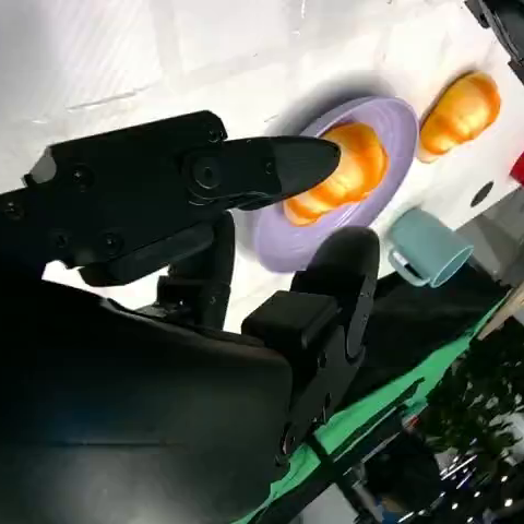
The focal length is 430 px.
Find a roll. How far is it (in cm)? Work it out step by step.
Position in the image: (460, 112)
Opposite edges: (435, 98), (475, 138)
Span in pixels = √((475 - 435)² + (138 - 98)²) = 57 px
Physical span ≈ 6.1 cm
Distance from the camera = focal length · physical span / span in pixels = 430 · 6.1 / 57 = 46.0 cm
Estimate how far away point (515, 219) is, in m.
2.235
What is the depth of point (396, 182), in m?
0.454
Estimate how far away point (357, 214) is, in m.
0.469
